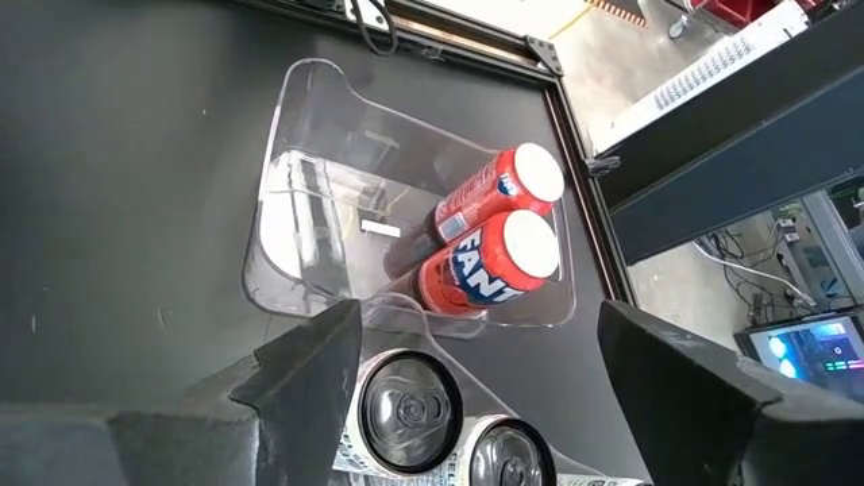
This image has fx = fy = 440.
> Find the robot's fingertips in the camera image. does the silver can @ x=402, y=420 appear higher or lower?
lower
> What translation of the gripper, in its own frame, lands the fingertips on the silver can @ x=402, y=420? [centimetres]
left 2.7, down 8.8, forward 6.0
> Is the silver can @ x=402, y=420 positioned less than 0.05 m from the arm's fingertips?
no
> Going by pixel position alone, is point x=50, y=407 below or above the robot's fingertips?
below
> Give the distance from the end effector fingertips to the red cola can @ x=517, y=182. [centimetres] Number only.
25.5
